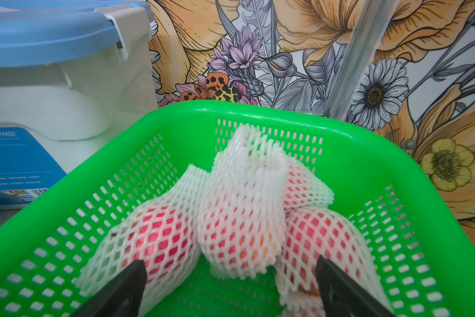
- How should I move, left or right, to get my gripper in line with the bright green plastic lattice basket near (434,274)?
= right
